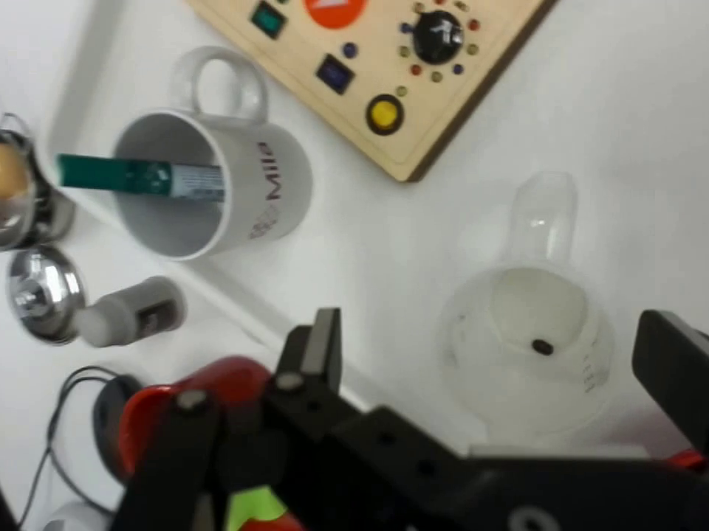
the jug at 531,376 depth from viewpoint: 33.1 centimeters
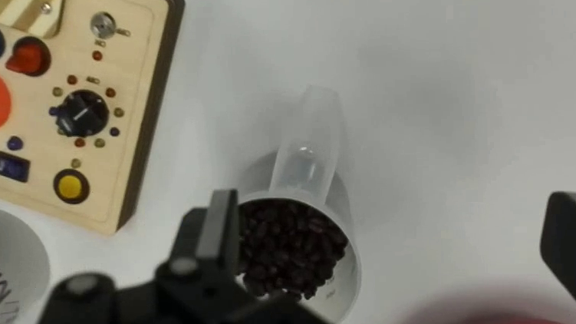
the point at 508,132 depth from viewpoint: 32.4 centimeters
